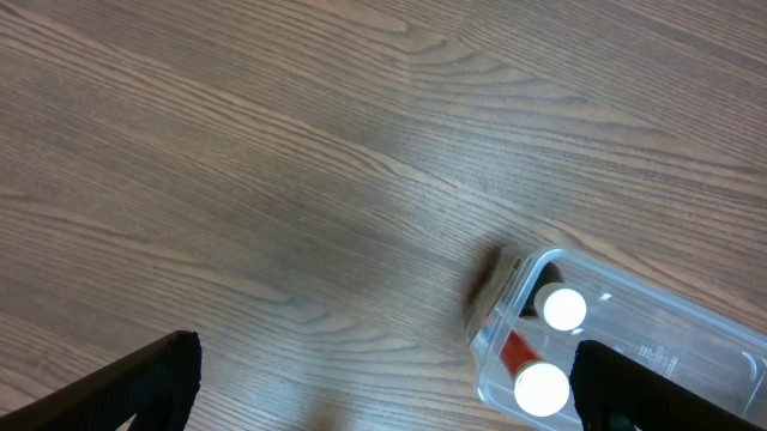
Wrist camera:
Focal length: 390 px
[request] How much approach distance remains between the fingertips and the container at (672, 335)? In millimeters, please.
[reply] ~225mm
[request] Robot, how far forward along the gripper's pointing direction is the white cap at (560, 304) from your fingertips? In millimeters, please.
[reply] ~141mm
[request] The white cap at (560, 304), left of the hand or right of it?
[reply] right
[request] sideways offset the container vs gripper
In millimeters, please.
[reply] right 288mm
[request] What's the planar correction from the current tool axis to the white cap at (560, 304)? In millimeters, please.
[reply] right 119mm, then down 98mm
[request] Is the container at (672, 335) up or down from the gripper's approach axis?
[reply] down
